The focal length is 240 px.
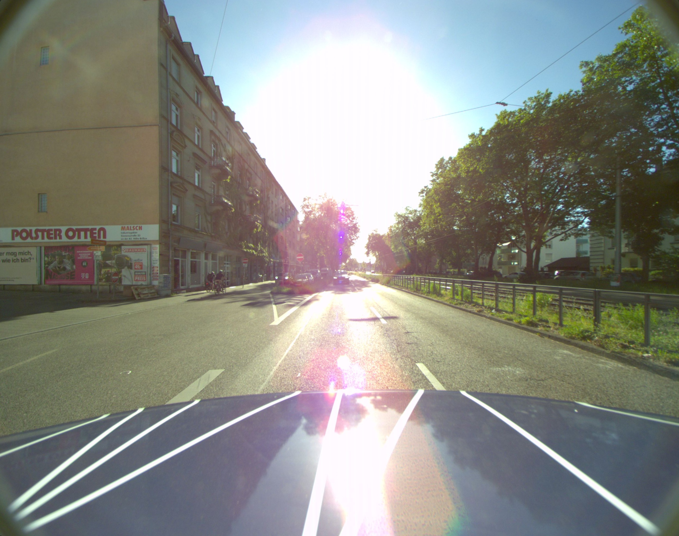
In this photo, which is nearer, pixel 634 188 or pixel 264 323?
pixel 264 323

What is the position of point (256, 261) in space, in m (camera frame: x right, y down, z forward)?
(-11.49, -1.32, 32.39)

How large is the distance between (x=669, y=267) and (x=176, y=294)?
34.0 m

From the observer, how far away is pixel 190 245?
717 inches

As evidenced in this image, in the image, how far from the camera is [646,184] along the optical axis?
19.5 m

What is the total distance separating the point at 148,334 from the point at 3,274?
1979 centimetres

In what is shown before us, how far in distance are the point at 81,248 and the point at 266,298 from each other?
41.6 feet

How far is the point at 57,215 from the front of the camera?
16.0 metres

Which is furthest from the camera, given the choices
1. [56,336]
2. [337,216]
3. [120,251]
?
[337,216]

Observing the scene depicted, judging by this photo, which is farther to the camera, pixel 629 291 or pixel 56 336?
pixel 629 291

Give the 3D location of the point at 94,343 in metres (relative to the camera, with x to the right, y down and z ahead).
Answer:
(-6.40, 1.89, 6.20)

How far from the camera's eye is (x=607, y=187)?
1067 inches

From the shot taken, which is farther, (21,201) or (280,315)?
(21,201)

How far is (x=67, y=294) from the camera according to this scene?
15781 mm

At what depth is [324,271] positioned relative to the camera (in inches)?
2804

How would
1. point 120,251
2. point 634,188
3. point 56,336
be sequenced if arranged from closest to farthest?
1. point 56,336
2. point 120,251
3. point 634,188

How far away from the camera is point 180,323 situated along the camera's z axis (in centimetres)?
836

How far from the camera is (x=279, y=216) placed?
1774 inches

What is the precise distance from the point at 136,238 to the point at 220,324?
1246 cm

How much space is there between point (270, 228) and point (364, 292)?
27449 millimetres

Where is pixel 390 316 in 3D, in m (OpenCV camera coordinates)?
(1.74, 1.62, 8.39)

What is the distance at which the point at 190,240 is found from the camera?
1808 centimetres

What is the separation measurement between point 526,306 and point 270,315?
29.1ft
